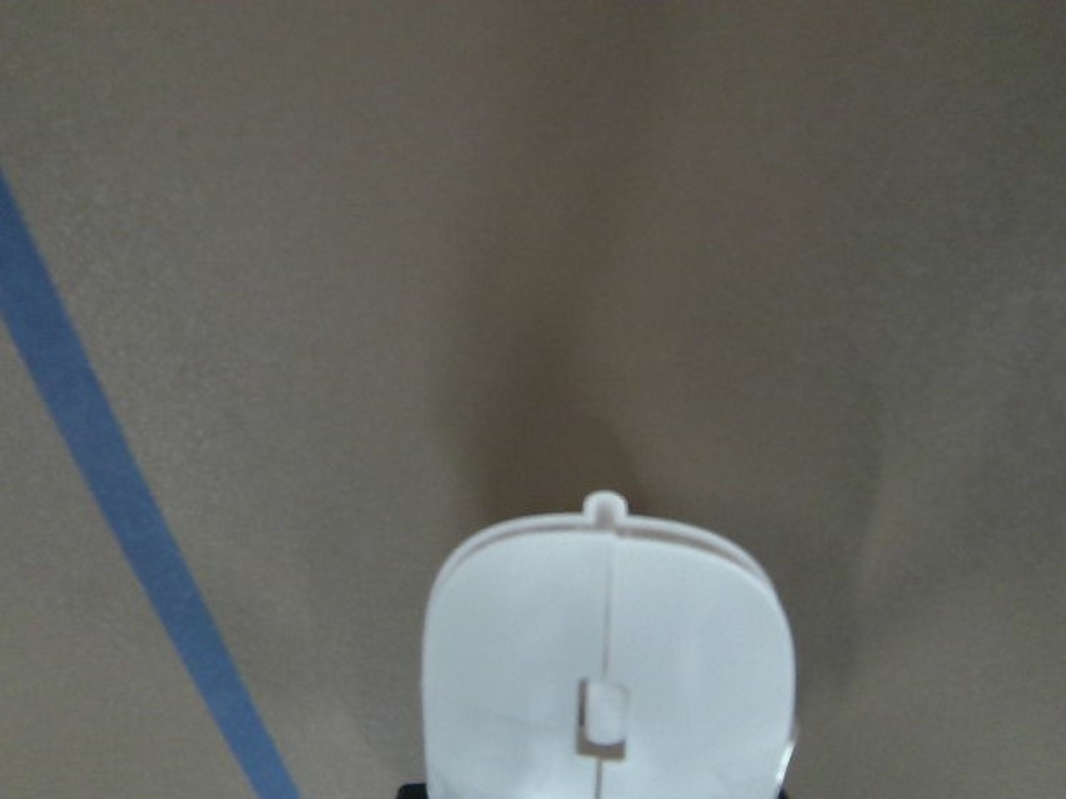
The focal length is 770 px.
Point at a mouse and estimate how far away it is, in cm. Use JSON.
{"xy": [608, 653], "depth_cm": 12.4}
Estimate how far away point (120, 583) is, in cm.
14.8
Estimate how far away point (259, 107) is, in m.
0.104
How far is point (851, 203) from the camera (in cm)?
11.2
